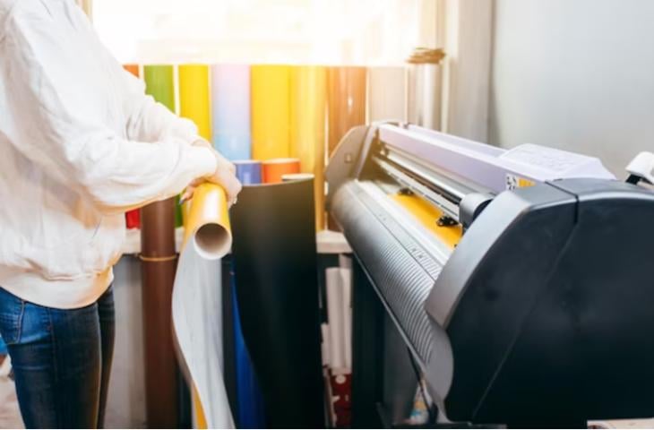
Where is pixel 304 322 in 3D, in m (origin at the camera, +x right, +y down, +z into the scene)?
(-0.08, 0.36, 2.14)

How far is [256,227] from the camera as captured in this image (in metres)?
2.06

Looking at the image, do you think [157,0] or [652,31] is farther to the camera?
[157,0]

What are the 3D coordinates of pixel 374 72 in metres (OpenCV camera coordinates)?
(0.18, -0.55, 2.44)

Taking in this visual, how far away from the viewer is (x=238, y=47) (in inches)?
110

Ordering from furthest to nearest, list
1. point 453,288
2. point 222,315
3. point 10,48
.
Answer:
point 222,315 → point 10,48 → point 453,288

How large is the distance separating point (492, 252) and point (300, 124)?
1.70 m

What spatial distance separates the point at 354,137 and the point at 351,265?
499 mm

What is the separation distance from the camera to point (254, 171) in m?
2.36

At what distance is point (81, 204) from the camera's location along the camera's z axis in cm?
121

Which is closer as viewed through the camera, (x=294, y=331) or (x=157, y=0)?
(x=294, y=331)

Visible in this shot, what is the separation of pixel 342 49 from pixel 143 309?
5.36ft

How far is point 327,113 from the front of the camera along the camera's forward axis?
2.44m

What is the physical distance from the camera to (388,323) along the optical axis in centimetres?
216

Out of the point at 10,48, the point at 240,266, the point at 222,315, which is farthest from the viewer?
the point at 222,315

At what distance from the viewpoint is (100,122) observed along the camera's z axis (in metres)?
1.12

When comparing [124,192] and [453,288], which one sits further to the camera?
[124,192]

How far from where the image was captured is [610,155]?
4.82 feet

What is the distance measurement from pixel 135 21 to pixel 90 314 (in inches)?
68.4

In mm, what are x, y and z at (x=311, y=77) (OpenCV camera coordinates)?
(-59, -516, 2391)

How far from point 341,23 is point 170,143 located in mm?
2109

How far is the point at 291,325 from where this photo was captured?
211 cm

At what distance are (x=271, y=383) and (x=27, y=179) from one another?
1.16 meters
